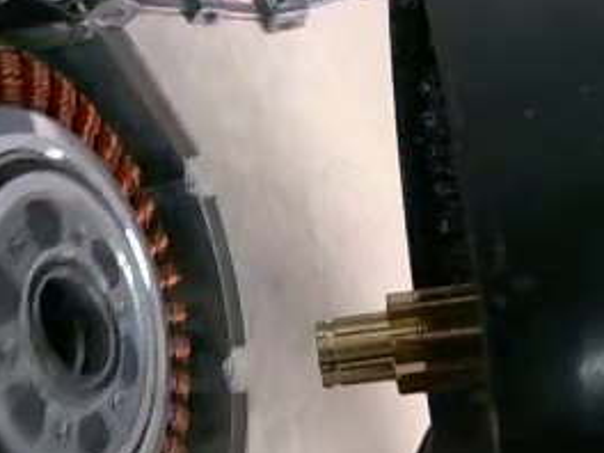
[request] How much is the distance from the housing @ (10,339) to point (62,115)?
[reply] 3 centimeters
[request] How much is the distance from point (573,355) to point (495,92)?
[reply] 2 centimeters
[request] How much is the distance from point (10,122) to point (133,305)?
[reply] 3 centimeters
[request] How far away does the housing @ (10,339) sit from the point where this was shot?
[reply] 12 centimeters
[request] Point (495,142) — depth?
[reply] 6 centimeters
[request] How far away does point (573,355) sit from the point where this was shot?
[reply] 6 centimeters
